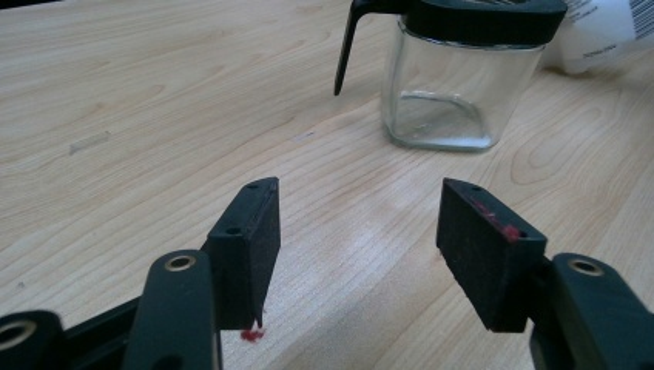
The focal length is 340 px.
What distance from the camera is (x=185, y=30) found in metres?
0.320

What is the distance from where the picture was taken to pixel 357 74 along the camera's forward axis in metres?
0.271

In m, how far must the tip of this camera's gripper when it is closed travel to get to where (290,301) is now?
0.050

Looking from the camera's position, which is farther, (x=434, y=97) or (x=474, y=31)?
(x=434, y=97)

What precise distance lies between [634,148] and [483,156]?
105mm

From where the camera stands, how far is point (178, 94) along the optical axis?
0.238 m

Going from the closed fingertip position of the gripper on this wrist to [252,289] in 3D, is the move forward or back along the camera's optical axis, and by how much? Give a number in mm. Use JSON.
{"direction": "back", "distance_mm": 40}

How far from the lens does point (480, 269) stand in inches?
3.14

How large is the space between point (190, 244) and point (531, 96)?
0.861ft

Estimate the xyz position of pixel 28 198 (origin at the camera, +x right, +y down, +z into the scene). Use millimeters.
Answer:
(-149, 6, 166)

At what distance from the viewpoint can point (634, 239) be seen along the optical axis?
0.534 ft

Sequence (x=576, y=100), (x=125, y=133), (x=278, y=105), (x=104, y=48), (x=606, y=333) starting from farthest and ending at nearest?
(x=104, y=48), (x=576, y=100), (x=278, y=105), (x=125, y=133), (x=606, y=333)

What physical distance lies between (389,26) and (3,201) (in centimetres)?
33.8

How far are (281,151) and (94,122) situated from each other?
0.405 ft

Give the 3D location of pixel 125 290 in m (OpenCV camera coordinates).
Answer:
(-0.081, 0.042, 0.134)

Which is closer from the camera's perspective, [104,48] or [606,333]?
[606,333]

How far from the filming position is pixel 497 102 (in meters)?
0.180

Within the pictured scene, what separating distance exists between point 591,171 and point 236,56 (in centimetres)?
27.0

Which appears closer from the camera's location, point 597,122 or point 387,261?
point 387,261

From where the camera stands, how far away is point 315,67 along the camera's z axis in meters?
0.277

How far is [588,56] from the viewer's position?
0.263 m

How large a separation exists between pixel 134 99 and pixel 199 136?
6.8cm

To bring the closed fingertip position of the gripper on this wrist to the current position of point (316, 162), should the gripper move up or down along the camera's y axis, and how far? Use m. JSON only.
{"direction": "up", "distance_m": 0.021}

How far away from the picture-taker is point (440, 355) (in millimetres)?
122

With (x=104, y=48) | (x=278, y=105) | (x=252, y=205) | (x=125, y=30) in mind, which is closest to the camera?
(x=252, y=205)

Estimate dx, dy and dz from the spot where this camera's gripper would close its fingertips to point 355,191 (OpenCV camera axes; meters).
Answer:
(0.005, -0.004, 0.064)

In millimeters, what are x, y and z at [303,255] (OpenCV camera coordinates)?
(-11, 31, 149)
